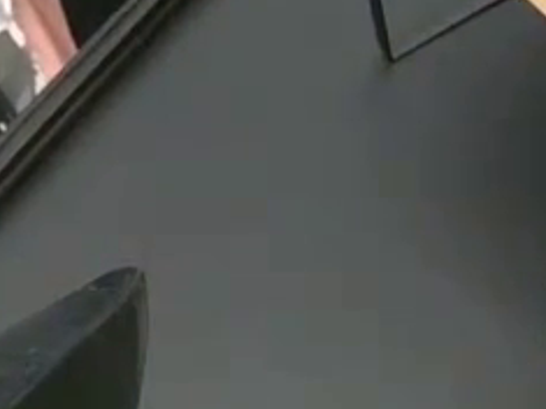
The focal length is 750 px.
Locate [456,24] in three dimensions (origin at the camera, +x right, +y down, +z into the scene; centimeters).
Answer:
(9.7, -9.5, 39.5)

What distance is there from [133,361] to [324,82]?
0.316 metres

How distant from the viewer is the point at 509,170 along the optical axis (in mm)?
344

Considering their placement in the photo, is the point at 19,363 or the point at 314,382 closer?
the point at 19,363

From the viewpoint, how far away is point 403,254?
33.9 cm

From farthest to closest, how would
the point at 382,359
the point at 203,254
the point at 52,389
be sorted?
the point at 203,254 > the point at 382,359 > the point at 52,389

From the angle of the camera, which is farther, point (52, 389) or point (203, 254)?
point (203, 254)

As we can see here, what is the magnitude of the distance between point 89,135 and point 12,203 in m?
0.057

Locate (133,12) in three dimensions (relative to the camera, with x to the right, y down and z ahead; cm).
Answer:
(-8.4, -11.6, 45.2)

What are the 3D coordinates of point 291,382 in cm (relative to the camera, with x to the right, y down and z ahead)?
(0.8, 7.6, 32.5)

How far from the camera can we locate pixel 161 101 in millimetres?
429

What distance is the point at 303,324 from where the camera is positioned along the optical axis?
33.7 cm

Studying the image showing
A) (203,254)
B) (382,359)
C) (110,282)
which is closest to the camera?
(110,282)

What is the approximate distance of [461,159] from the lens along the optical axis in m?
0.355

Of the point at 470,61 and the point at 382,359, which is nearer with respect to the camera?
the point at 382,359

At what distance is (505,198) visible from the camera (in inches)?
13.33

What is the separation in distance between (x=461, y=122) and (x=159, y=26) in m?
0.198

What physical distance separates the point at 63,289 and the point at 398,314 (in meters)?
0.169

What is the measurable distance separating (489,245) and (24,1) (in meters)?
1.204

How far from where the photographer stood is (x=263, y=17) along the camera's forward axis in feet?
1.440

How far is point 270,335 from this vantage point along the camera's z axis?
33.8 centimetres

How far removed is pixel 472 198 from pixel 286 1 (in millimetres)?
173

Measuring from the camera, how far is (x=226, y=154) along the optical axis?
0.397m
